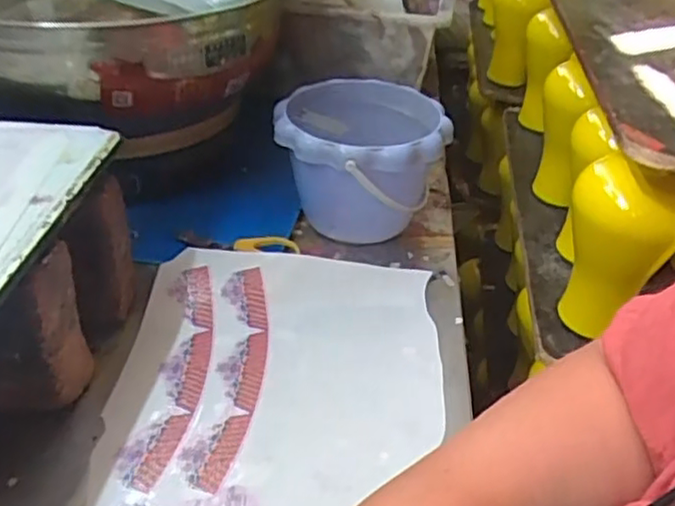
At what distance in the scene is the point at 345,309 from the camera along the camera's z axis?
55.6 cm

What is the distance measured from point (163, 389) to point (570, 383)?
0.282 metres

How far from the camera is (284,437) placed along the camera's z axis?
1.481ft

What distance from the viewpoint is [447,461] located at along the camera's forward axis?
30.4cm

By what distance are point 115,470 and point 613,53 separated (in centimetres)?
57.8

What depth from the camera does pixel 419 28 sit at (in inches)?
32.27

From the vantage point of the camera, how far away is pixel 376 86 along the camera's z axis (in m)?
0.654

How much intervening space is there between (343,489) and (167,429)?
4.91 inches

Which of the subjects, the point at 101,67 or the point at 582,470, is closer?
the point at 582,470

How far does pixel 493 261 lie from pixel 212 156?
2.230 feet

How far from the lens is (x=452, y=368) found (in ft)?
1.657

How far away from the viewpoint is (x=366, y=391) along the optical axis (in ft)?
1.624

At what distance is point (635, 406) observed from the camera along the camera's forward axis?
1.085ft

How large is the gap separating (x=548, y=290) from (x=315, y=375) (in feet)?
1.041

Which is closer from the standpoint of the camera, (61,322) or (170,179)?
(61,322)

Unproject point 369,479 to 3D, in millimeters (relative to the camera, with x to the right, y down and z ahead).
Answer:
(21, 145, 429)

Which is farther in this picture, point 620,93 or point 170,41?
point 620,93

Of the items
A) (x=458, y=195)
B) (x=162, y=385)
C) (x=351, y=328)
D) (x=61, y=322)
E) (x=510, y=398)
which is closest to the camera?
(x=510, y=398)

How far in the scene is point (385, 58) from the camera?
2.735 feet

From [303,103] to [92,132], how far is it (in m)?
0.226

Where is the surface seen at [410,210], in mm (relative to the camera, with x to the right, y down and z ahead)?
(67, -39, 612)

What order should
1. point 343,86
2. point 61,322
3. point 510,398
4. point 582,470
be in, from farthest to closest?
point 343,86, point 61,322, point 510,398, point 582,470

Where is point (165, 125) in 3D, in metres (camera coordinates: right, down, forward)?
(-0.152, -0.113, 0.599)
